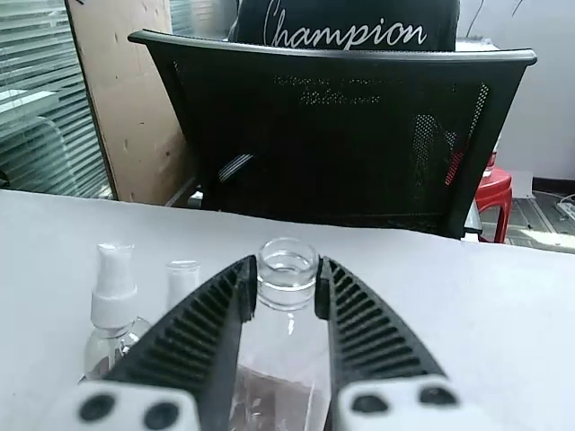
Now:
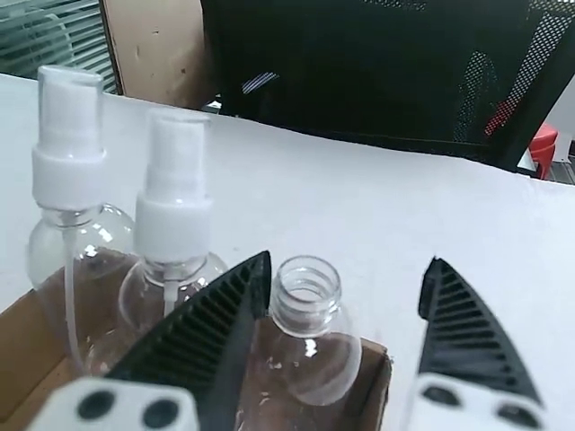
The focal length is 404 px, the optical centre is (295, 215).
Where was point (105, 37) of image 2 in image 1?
[96, 135]
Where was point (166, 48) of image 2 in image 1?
[151, 136]
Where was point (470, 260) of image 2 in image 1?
[419, 323]
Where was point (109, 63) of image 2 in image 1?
[100, 157]
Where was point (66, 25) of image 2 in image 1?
[61, 130]
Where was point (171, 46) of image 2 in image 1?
[155, 133]
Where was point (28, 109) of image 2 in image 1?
[43, 224]
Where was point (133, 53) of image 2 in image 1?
[122, 145]
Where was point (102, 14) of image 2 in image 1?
[93, 116]
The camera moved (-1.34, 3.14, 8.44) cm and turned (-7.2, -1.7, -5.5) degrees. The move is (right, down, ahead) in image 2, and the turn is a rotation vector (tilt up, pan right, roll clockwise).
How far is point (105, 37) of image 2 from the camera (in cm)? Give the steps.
In image 1: (96, 135)
Lens distortion: small
Without the rotation = (96, 135) rotated by (7.2, 1.7, 5.5) degrees = (115, 63)
Parallax in y = 63 − 37 = 26 px
Pixels from centre = 63 − 215 = -152 px
Depth = (focal length × move down − pixels from centre × move ahead) / parallax = (404 × 3.14 − (-152) × 8.44) / 26 = (1268.56 − (-1282.88)) / 26 = 2551.44 / 26 = 98.1 cm
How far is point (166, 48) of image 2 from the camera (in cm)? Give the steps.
In image 1: (151, 136)
Lens distortion: small
Without the rotation = (151, 136) rotated by (7.2, 1.7, 5.5) degrees = (170, 69)
Parallax in y = 69 − 48 = 21 px
Pixels from centre = 69 − 215 = -146 px
Depth = (focal length × move down − pixels from centre × move ahead) / parallax = (404 × 3.14 − (-146) × 8.44) / 21 = (1268.56 − (-1232.24)) / 21 = 2500.8 / 21 = 119.1 cm
